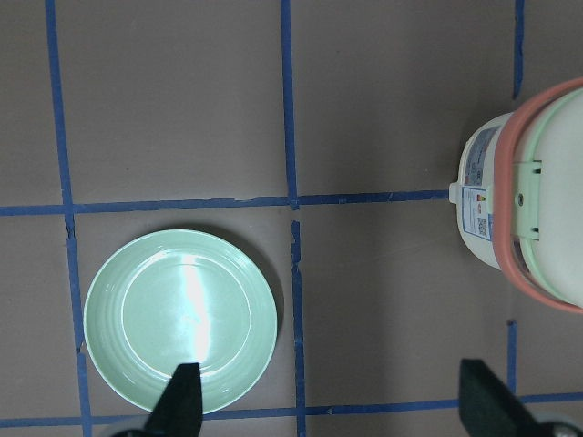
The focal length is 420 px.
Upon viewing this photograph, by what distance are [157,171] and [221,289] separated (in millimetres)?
145

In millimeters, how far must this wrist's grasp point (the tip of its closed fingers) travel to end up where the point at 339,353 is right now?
332

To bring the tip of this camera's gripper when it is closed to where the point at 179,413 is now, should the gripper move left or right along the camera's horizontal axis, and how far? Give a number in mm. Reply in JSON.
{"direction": "left", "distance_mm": 46}

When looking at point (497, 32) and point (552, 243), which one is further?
point (497, 32)

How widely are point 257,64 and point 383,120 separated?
0.146 metres

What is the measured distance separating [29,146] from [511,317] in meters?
0.560

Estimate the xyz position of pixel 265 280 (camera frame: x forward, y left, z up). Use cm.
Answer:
(44.7, 3.2, -6.7)

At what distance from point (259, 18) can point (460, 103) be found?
23.1cm

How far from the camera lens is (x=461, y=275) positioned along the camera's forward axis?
1.545 feet

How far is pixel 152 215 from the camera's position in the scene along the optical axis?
1.493 ft

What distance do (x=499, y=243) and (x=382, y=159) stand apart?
16.8cm

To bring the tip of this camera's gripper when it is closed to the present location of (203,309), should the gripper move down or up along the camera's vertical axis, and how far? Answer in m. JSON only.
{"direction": "down", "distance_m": 0.043}

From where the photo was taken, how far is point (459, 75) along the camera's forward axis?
447 mm

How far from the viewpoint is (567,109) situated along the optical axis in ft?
0.939

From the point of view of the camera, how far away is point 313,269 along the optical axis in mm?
466

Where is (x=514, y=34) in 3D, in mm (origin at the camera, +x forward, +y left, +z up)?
(444, -232, 195)

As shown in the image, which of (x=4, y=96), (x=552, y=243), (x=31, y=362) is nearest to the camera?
(x=552, y=243)

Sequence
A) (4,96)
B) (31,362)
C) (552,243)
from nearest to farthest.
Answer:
(552,243) < (4,96) < (31,362)

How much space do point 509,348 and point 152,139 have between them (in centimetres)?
46.1

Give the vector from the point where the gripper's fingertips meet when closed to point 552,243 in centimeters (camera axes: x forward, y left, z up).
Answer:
(13.0, -16.6, 4.1)

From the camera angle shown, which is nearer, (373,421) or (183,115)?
(183,115)

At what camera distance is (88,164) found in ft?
1.470

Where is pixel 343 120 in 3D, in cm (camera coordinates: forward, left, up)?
(45.0, -5.2, 10.4)

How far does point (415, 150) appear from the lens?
455 millimetres

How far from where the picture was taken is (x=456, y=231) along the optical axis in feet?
1.528

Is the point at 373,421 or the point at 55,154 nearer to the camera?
the point at 55,154

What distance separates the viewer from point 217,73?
17.39 inches
